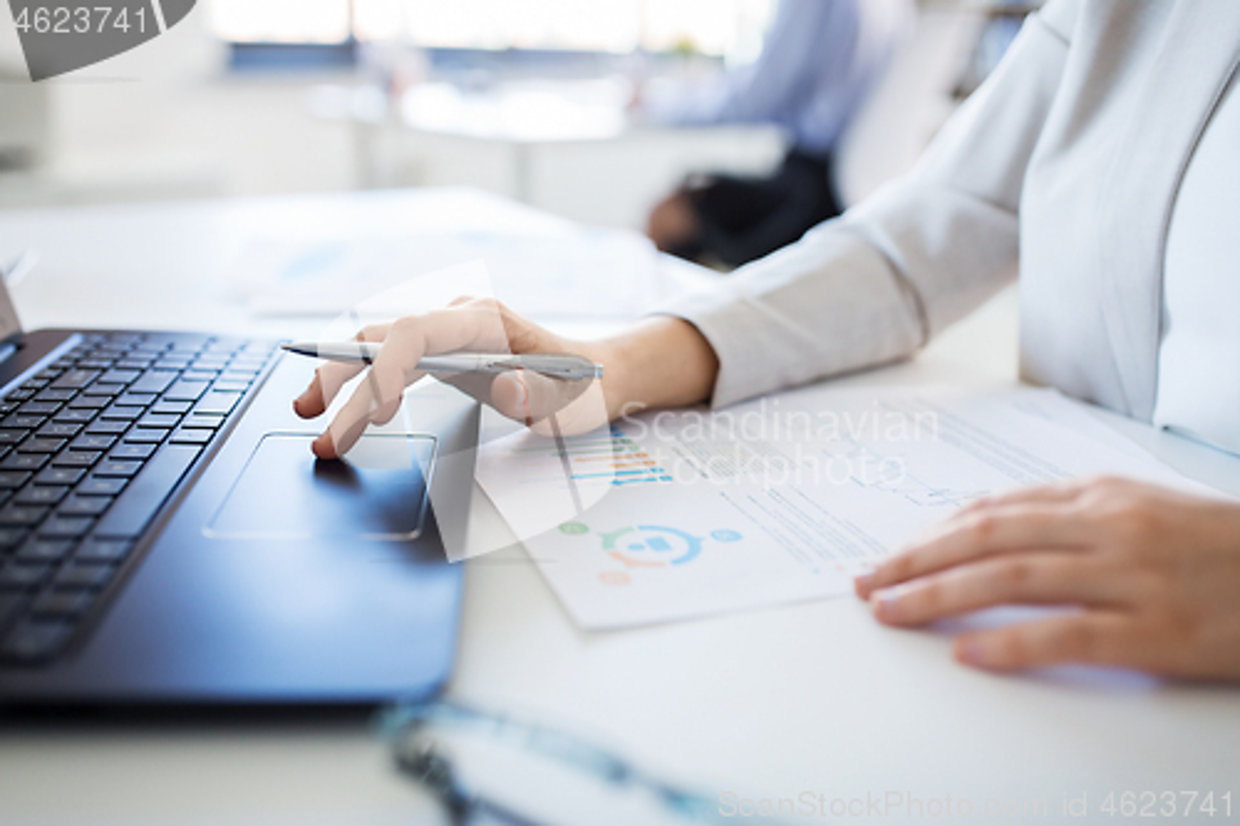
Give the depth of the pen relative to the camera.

It's roughly 49.1 centimetres from the lens.

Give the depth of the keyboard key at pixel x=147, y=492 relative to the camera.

42.0 centimetres.

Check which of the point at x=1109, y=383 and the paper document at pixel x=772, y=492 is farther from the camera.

My answer is the point at x=1109, y=383.

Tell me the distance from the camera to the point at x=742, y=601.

Roughly 40.7 centimetres from the viewpoint.

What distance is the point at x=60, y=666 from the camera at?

Approximately 33.8 centimetres.

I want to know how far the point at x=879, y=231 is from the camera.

I'd say 65.0 centimetres.

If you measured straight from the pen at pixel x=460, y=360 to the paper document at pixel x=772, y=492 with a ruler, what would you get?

13.6 centimetres

